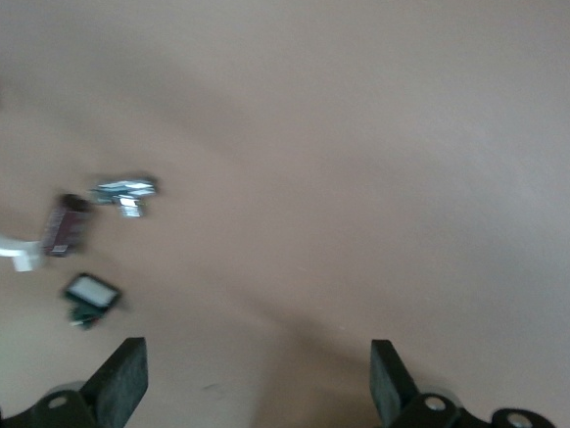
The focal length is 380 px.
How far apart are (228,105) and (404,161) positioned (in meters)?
0.166

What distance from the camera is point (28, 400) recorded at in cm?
49.4

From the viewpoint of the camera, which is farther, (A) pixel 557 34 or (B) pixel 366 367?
(B) pixel 366 367

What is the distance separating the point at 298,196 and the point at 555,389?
36.8cm

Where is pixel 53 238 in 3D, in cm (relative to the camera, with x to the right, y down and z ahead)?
(-23.1, 2.4, 37.4)

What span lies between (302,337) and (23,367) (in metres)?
0.357

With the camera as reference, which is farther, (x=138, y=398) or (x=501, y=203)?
(x=501, y=203)

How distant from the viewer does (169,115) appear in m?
0.344

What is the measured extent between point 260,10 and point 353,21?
0.076m

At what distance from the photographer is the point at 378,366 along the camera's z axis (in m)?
0.141

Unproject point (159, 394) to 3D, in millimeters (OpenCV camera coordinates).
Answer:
(-158, 227, 471)

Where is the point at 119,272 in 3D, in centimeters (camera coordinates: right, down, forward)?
(-18.0, 6.4, 41.0)

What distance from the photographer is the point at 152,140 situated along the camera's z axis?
0.354 meters

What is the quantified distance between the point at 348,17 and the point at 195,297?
31.0 cm

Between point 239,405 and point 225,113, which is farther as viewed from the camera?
point 239,405

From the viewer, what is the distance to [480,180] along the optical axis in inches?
13.59

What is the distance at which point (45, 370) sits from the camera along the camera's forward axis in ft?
1.546

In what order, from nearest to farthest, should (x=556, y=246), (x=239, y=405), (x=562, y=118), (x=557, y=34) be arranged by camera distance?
(x=557, y=34)
(x=562, y=118)
(x=556, y=246)
(x=239, y=405)

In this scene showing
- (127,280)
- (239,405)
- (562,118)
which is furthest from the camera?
(239,405)

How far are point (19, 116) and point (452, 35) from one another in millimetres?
393

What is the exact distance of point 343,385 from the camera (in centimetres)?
44.4

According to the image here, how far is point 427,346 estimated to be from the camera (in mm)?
416

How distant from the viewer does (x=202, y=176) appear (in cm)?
36.3
